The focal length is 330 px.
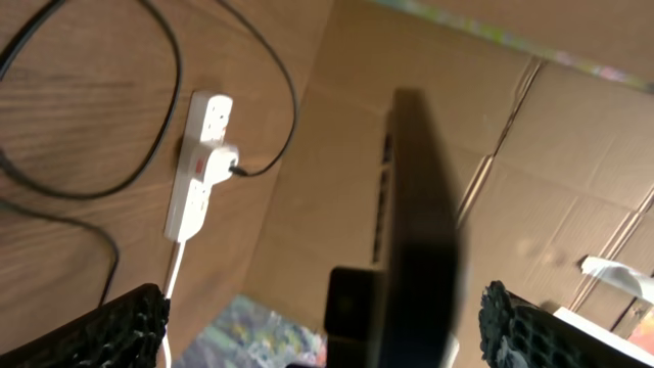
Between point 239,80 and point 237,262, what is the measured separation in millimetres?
463

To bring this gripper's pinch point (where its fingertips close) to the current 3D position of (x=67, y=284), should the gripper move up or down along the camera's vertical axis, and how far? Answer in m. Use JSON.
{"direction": "down", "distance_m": 0.065}

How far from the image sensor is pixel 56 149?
0.261 meters

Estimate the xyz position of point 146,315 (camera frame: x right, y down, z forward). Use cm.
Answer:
(-4.7, 3.4, 8.6)

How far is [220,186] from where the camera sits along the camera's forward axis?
21.85 inches

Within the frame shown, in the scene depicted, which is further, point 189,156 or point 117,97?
point 189,156

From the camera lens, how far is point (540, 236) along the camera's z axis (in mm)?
714

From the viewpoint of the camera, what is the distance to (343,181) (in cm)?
78.9

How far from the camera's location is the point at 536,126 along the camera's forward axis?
67.2cm

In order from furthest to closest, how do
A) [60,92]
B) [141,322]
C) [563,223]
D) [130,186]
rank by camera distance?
[563,223] → [130,186] → [60,92] → [141,322]

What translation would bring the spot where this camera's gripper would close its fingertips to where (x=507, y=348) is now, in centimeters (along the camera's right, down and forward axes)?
(4.7, 0.8, -1.1)

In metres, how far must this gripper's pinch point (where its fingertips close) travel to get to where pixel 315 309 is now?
0.836

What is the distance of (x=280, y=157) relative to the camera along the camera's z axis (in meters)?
0.792

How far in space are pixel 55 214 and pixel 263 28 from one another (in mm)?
359

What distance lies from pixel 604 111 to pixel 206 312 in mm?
912

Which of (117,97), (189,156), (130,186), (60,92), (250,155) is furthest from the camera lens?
(250,155)

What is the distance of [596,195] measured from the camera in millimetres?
672

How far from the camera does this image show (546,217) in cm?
70.3

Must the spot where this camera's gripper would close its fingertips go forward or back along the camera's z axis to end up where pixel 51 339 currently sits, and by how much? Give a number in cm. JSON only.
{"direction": "back", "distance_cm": 3.3}

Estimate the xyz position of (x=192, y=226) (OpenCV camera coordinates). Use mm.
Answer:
(-189, 58, 463)

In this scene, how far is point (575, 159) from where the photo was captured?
2.192 ft

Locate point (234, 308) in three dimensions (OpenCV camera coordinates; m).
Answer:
(-0.266, 0.352, 0.943)

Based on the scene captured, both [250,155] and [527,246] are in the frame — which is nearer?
[250,155]

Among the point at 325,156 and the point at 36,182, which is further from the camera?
the point at 325,156

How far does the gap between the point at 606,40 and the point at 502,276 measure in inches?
19.59

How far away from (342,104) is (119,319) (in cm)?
71.6

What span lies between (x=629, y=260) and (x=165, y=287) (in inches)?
35.15
